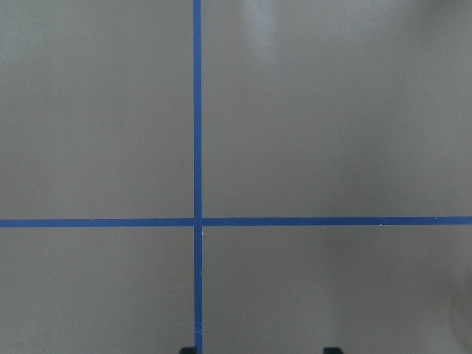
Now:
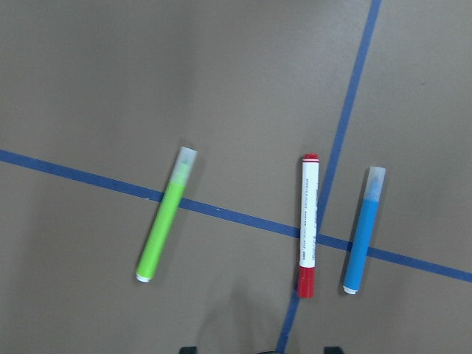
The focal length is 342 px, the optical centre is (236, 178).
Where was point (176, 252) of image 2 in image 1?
[412, 259]
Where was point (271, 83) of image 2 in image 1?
[446, 110]
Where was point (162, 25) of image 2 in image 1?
[354, 95]
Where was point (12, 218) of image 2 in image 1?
[290, 264]
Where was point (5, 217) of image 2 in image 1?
[285, 265]
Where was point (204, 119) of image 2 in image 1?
[404, 153]
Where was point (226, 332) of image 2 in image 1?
[469, 312]
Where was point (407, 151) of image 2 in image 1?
out of view
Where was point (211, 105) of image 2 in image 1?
[406, 141]
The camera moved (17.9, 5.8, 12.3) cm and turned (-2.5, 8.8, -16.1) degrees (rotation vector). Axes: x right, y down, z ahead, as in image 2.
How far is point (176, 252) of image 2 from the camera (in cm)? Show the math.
In image 1: (412, 259)
Lens distortion: small
Corrected for the turn = (412, 259) rotated by (2.5, -8.8, 16.1) degrees = (324, 275)
Disparity in x = 324 - 176 = 148 px
Pixels from centre = 324 - 236 = 88 px
Depth = (focal length * move right - pixels from centre * move ahead) / disparity = (342 * 17.9 - 88 * 12.3) / 148 = (6121.8 - 1082.4) / 148 = 5039.4 / 148 = 34.0 cm
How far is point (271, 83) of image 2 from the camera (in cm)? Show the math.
In image 1: (446, 110)
Lens distortion: small
Corrected for the turn = (446, 110) rotated by (2.5, -8.8, 16.1) degrees = (392, 150)
Disparity in x = 392 - 271 = 121 px
Pixels from centre = 392 - 236 = 156 px
Depth = (focal length * move right - pixels from centre * move ahead) / disparity = (342 * 17.9 - 156 * 12.3) / 121 = (6121.8 - 1918.8) / 121 = 4203 / 121 = 34.7 cm
